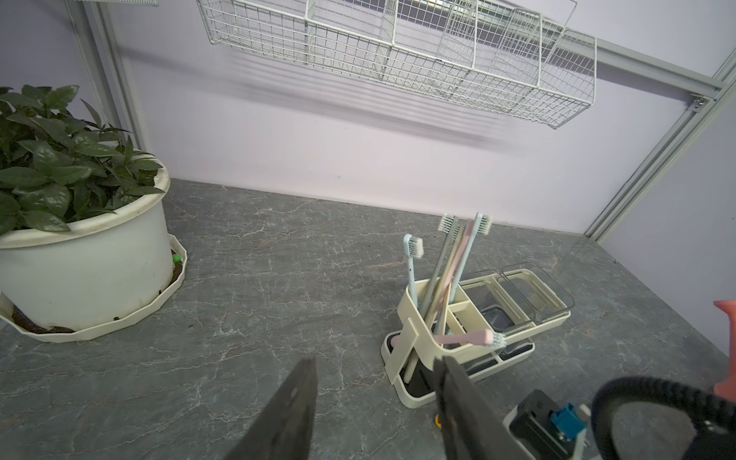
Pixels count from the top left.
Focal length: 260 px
Q1. From the wrist camera view, how far is the holder located at (418,321) from the fingertips? (Unit: cm) Reply in plain English.
A1. The holder located at (418,321) is located 17.4 centimeters from the end effector's fingertips.

Q2. if the hand moves 9 centimeters straight ahead, does it still fall short of the round white pot located at (79,255)
Yes or no?
A2. Yes.

Q3. What's the left-right separation from the fingertips to the round white pot located at (79,255)? (Unit: cm) Reply in plain English.
A3. The TCP must translate sideways to align with the round white pot located at (79,255), by 25.9 centimeters left.

